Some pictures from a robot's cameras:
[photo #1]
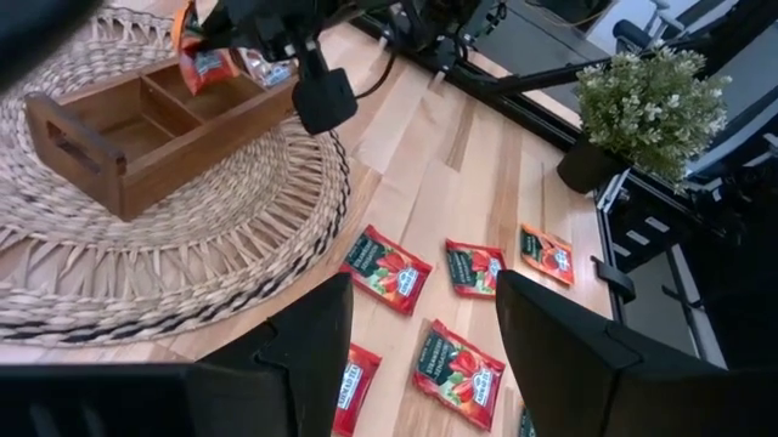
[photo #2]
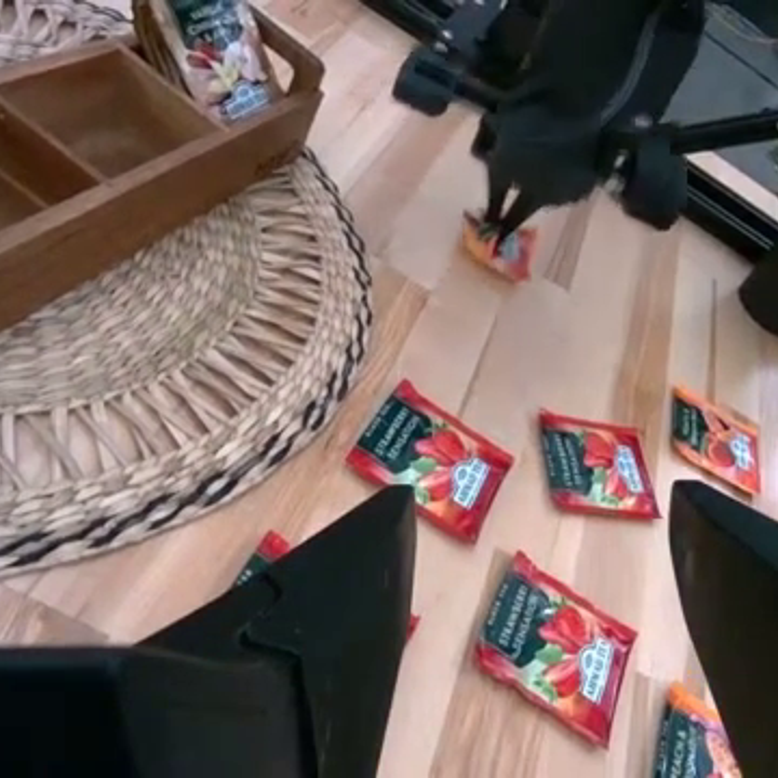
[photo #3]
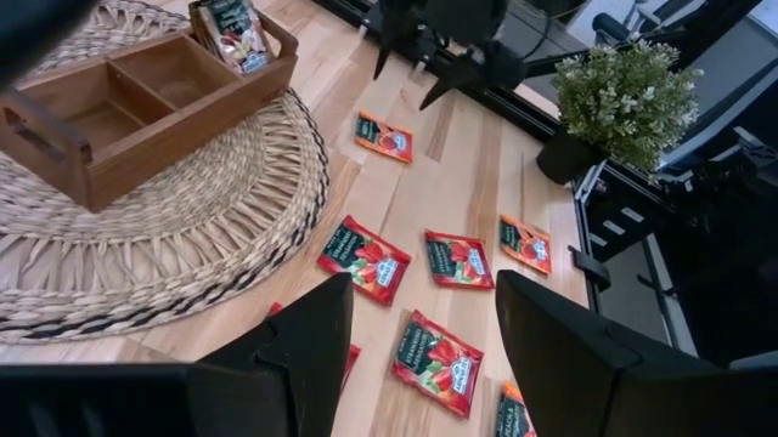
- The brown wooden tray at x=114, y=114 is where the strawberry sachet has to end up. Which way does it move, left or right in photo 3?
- left
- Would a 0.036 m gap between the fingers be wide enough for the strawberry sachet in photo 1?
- no
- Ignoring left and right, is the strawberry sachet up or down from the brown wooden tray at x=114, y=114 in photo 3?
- down
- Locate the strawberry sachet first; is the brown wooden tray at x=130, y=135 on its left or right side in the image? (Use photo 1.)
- left
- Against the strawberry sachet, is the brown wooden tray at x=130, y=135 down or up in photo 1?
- up
